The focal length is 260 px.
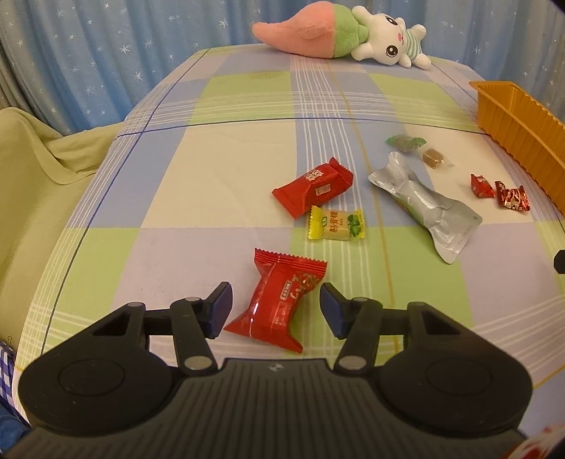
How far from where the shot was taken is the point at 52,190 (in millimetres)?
817

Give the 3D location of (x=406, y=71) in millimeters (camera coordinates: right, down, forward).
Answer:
(272, -316, 433)

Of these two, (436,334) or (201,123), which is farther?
(201,123)

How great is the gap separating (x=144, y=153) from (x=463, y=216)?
0.366 m

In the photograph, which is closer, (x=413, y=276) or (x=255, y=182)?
(x=413, y=276)

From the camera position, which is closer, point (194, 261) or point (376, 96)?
point (194, 261)

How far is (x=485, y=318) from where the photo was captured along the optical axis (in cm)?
15.3

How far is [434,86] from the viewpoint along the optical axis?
394mm

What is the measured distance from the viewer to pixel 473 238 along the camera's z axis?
198 millimetres

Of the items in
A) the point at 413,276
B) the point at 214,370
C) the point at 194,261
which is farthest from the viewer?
the point at 194,261

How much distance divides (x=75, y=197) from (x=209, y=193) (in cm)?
88.6

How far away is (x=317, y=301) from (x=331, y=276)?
0.074 feet

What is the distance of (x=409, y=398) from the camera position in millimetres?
44

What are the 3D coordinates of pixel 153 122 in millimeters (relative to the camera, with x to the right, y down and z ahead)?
(-189, -156, 355)

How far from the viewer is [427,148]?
0.278 metres

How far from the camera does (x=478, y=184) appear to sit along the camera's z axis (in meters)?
0.218

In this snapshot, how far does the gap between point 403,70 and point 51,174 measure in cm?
127.3

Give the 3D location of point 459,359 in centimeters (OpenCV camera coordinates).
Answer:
(5.0, 3.7, 5.2)

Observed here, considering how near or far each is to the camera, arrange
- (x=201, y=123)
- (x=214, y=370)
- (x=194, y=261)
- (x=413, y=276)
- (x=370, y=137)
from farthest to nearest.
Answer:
(x=201, y=123)
(x=370, y=137)
(x=194, y=261)
(x=413, y=276)
(x=214, y=370)

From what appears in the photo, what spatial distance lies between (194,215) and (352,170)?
163mm

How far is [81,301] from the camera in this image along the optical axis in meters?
0.186

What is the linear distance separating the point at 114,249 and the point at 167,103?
11.16 inches

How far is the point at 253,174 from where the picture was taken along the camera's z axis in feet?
0.869
